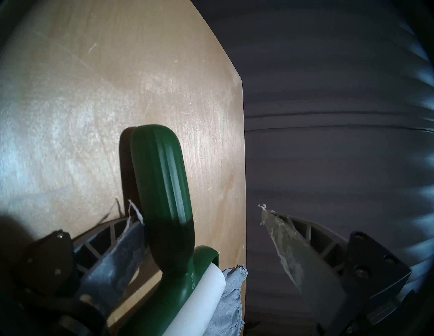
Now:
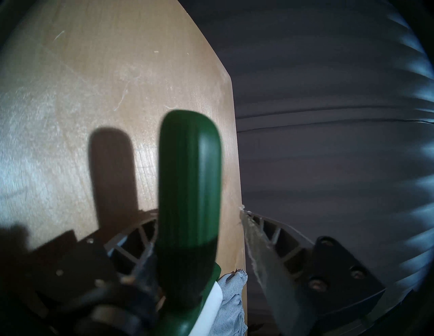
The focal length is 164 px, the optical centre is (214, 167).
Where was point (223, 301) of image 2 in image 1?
[223, 294]
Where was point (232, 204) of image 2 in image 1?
[237, 202]
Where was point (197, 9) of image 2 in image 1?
[210, 6]
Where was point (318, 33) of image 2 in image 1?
[330, 36]
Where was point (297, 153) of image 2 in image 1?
[303, 155]
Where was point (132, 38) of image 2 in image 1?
[155, 49]
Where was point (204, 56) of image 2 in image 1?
[217, 60]
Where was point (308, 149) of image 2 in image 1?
[314, 152]
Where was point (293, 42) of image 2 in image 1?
[305, 44]
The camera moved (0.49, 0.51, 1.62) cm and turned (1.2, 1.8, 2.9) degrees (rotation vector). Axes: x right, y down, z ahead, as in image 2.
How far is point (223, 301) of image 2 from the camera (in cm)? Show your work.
Same point in image 1: (223, 294)
Lens distortion: too large to triangulate
Depth ≈ 23.6 cm
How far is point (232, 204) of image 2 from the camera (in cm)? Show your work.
Same point in image 1: (237, 202)
Lens distortion: small
Without the rotation = (237, 202) rotated by (-1.2, -1.8, -2.9) degrees = (234, 204)
Parallax in x = 234 − 232 = 2 px, too small to triangulate
Depth ≈ 36.1 cm
